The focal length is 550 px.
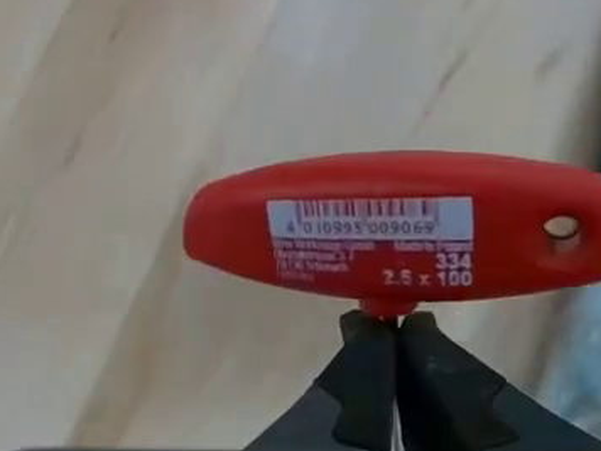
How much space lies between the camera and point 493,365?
0.148 metres

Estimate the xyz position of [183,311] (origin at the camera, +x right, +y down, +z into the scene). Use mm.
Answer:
(-28, 21, 137)

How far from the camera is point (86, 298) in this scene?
134mm

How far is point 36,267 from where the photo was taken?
0.132m

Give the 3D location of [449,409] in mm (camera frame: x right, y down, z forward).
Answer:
(19, 23, 66)

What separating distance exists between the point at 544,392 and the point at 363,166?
0.104m

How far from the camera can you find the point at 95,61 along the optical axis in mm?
134

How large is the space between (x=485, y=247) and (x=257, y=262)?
0.127ft

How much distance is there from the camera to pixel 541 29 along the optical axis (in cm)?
14.9

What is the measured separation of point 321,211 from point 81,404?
0.085 meters

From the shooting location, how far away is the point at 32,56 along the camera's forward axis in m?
0.132

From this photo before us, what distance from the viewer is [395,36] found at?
0.143 metres

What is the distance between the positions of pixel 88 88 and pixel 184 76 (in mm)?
22

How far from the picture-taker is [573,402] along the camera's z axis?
5.89 inches

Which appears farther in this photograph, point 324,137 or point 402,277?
point 324,137

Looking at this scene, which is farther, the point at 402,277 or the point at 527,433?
the point at 402,277

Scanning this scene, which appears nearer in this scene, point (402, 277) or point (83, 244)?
point (402, 277)

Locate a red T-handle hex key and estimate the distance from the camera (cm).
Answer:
(409,239), 8.3 cm
